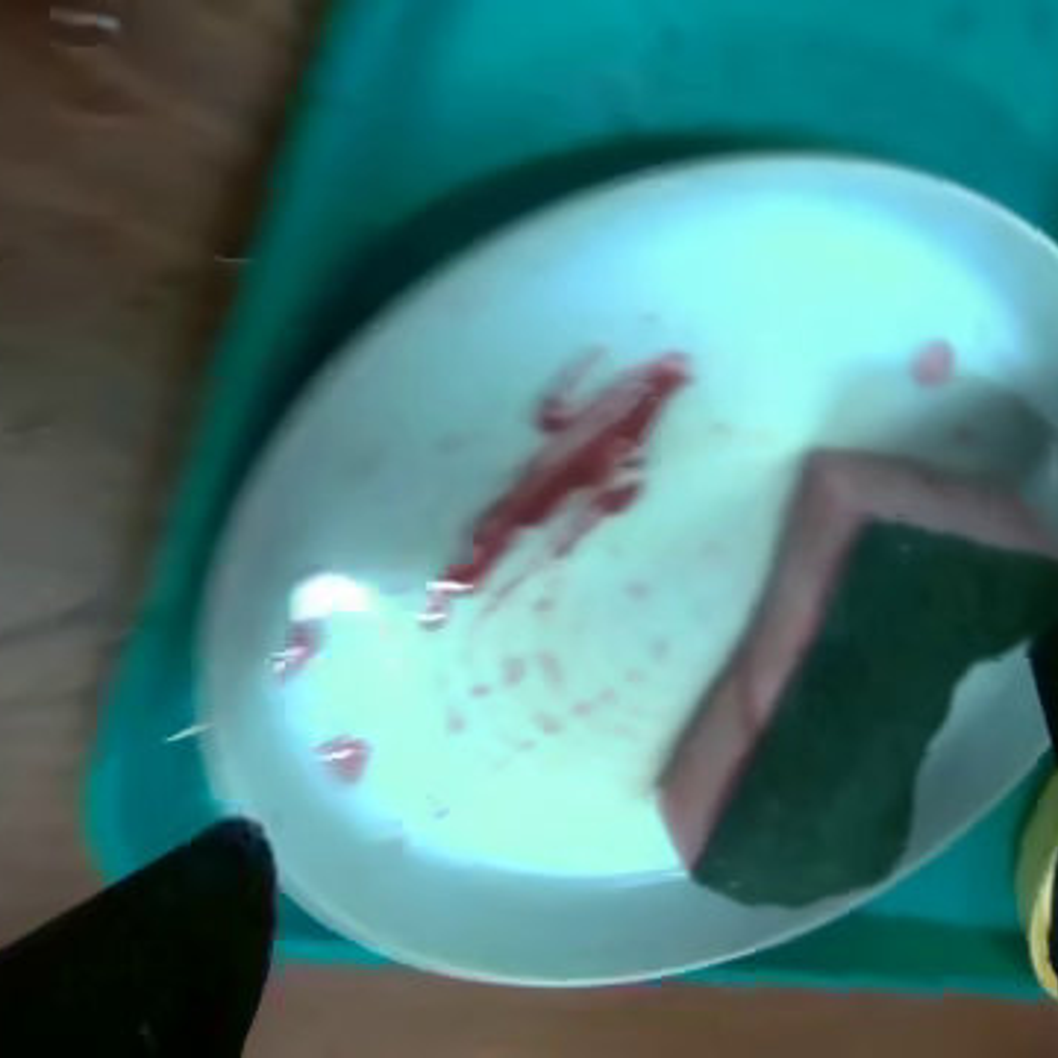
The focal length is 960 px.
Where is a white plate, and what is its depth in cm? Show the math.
Location: (794, 265)
Edge pixels: (337, 927), (978, 199)
Size in pixels = √((978 − 337)² + (927 − 199)²) = 970 px
Actual size ≈ 17.9 cm
Distance from the camera = focal length × actual size / size in pixels = 960 × 17.9 / 970 = 17.7 cm
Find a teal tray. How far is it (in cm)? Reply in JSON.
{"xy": [480, 107], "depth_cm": 14.0}
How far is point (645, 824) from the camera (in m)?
0.23
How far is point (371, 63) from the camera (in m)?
0.13
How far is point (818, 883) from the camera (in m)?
0.22
